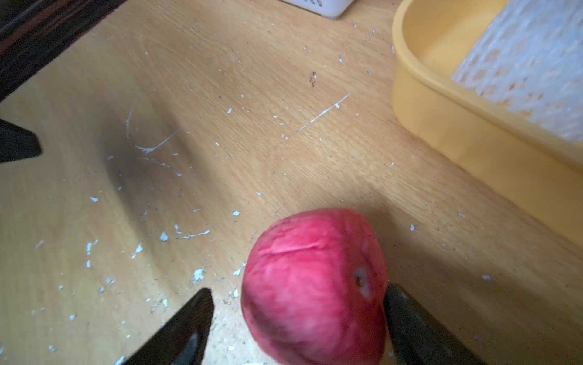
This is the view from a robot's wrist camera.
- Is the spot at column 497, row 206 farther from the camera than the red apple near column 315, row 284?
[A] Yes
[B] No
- [A]
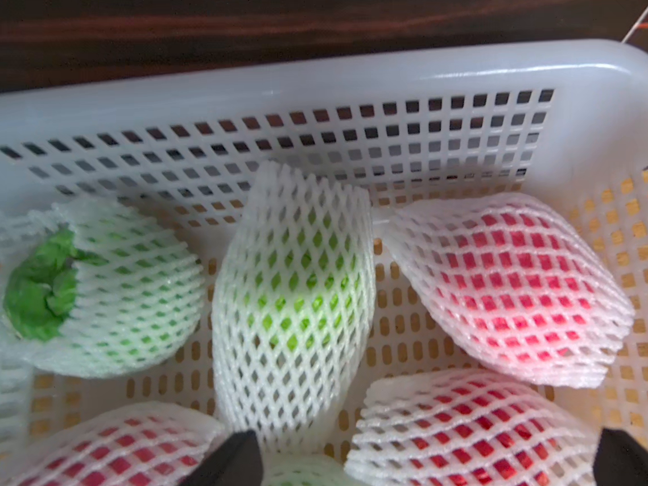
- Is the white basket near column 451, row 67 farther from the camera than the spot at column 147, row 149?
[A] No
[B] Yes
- [A]
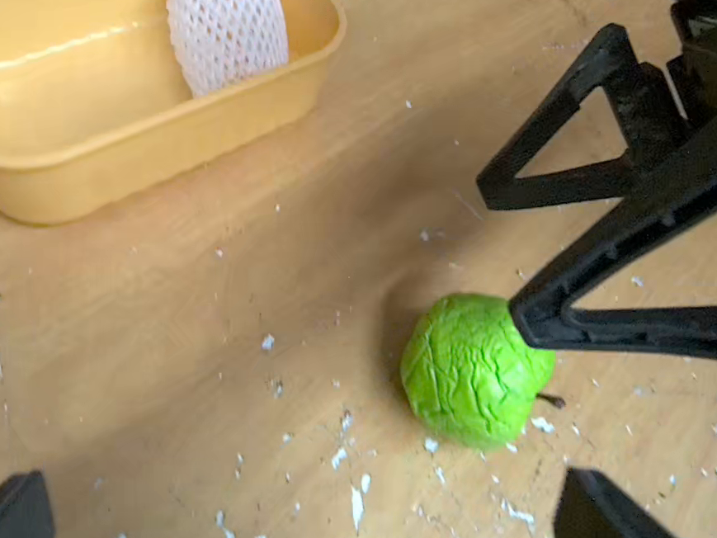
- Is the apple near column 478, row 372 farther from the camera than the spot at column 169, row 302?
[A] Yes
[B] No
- [B]
